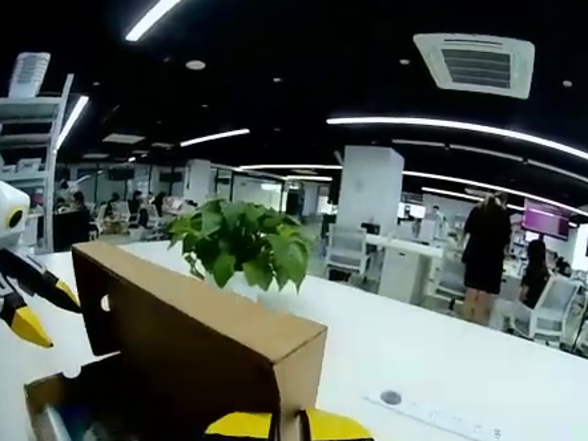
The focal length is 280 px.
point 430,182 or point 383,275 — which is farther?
point 430,182

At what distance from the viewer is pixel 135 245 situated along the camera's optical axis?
149.9 cm

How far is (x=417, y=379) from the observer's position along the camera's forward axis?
45.4cm

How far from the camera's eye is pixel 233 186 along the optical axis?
19.031 ft

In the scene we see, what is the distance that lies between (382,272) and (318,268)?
95.9 cm

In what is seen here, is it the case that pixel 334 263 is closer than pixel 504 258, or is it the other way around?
pixel 504 258

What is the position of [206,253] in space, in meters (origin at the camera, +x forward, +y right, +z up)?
(0.620, -0.199, -0.071)

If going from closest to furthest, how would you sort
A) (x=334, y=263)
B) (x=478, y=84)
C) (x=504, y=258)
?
(x=478, y=84) < (x=504, y=258) < (x=334, y=263)

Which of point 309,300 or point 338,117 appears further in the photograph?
point 338,117

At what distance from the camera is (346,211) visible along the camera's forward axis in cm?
557.5

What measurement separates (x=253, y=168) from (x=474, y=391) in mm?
5684

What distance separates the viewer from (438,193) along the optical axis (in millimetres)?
5523

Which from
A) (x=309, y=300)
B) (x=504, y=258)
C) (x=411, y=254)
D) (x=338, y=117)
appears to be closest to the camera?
(x=309, y=300)

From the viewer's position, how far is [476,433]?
0.279 m

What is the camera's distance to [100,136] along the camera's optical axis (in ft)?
15.717

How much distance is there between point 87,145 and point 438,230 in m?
7.601

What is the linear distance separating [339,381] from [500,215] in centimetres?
254.6

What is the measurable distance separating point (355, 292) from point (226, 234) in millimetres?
615

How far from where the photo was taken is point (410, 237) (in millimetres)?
5115

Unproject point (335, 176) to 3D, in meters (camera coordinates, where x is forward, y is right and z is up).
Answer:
(5.688, 0.849, 0.927)

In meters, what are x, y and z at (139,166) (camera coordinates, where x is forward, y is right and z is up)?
(5.627, -3.444, 1.370)

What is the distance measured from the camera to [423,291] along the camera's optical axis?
2.990 m

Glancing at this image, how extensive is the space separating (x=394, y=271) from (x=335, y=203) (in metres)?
2.875
